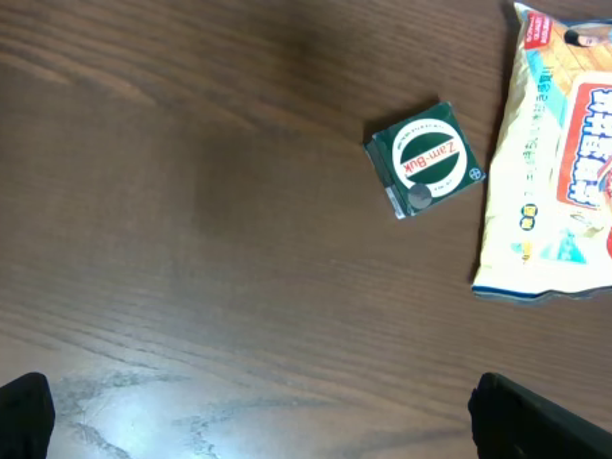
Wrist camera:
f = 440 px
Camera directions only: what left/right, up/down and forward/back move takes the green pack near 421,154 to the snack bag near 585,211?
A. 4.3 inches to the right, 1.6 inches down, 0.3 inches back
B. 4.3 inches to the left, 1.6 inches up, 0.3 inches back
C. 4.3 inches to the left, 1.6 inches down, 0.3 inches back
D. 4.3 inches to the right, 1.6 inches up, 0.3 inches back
A.
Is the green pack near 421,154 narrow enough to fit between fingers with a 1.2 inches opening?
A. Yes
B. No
B.
